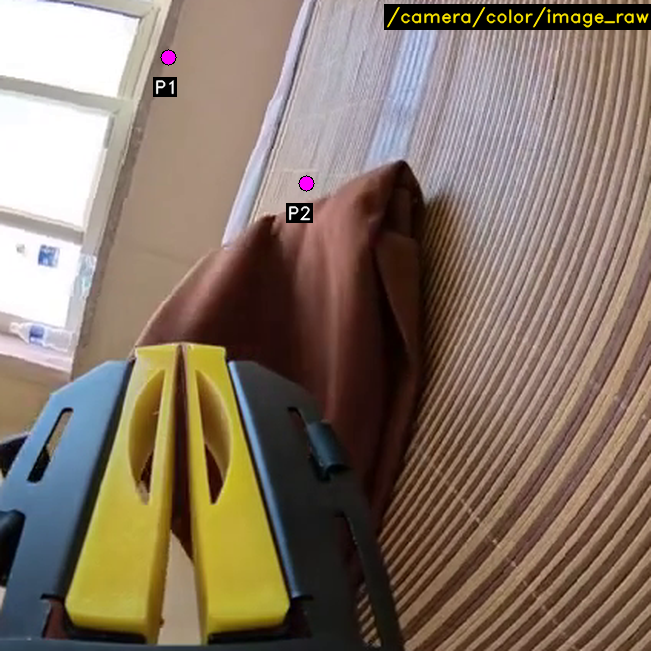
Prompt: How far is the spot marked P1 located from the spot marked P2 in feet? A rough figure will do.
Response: Roughly 3 ft

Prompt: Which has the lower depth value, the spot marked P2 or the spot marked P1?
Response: The spot marked P2

